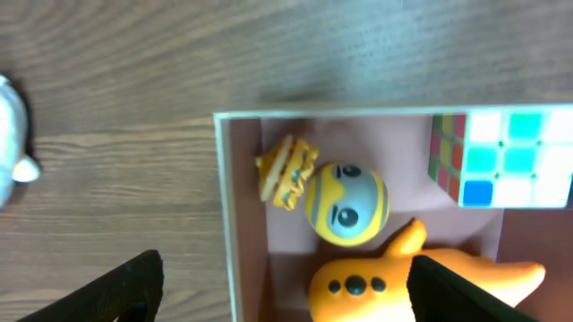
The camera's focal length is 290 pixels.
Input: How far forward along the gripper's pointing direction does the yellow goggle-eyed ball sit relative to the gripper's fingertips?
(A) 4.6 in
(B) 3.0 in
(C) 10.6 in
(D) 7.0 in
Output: B
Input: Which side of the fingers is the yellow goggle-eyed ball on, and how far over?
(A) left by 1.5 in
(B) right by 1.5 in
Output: B
